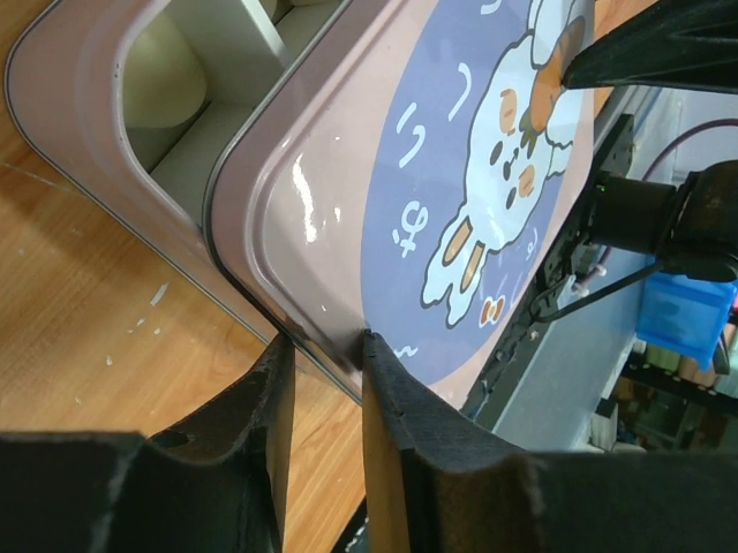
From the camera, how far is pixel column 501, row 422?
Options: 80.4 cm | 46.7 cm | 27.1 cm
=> 46.7 cm
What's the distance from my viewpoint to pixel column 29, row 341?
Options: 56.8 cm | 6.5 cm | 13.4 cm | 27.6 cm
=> 13.4 cm
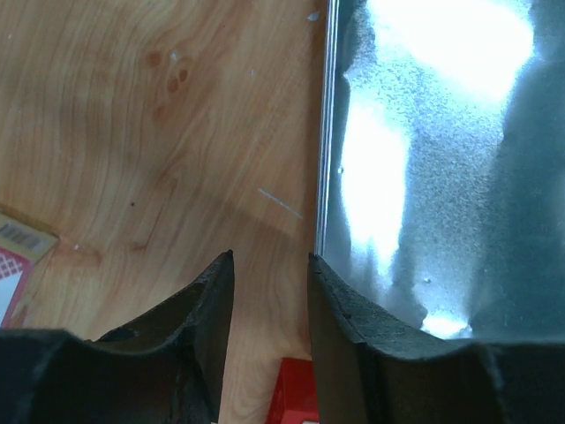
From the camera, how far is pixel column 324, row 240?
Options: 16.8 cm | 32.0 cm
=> 16.8 cm
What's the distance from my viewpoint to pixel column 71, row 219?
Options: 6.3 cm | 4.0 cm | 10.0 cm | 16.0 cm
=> 16.0 cm
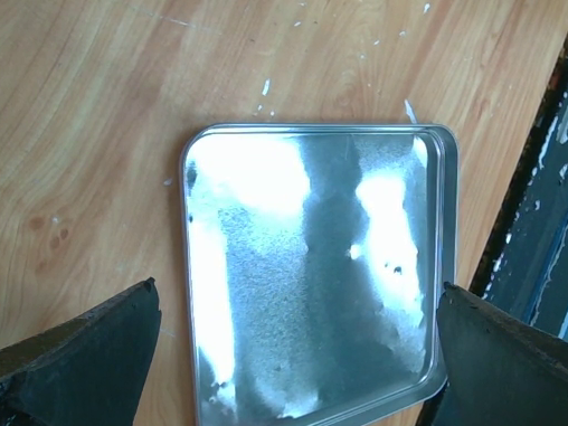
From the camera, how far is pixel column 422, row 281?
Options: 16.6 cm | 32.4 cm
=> 32.4 cm
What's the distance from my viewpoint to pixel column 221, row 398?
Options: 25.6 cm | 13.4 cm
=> 25.6 cm
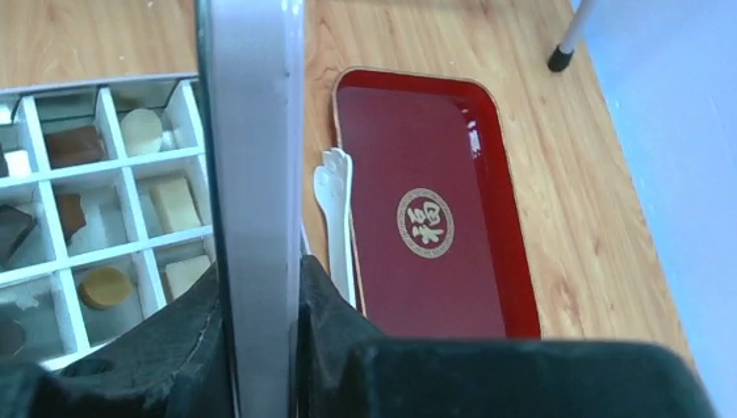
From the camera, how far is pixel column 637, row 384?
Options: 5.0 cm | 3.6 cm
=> 3.6 cm
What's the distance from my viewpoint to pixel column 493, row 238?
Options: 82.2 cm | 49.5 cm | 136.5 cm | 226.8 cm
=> 49.5 cm
